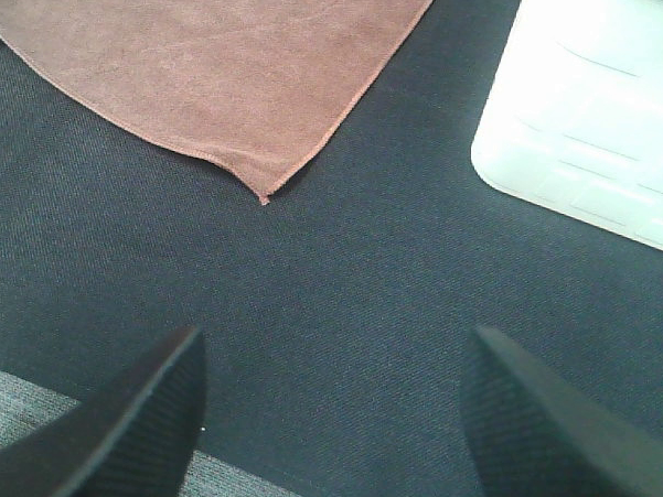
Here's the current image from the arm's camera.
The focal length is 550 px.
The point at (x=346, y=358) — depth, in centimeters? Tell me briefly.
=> The distance between the lens and the point at (x=346, y=358) is 34.6 cm.
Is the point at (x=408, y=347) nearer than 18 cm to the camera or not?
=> No.
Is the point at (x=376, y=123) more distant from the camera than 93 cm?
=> No.
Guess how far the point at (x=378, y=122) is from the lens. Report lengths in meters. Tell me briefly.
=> In camera coordinates, the point at (x=378, y=122) has a depth of 0.431 m.
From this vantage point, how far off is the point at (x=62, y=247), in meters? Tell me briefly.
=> Measured from the camera, the point at (x=62, y=247) is 0.363 m away.
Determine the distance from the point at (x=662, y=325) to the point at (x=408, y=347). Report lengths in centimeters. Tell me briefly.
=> The Euclidean distance from the point at (x=662, y=325) to the point at (x=408, y=347) measures 17.3 cm.
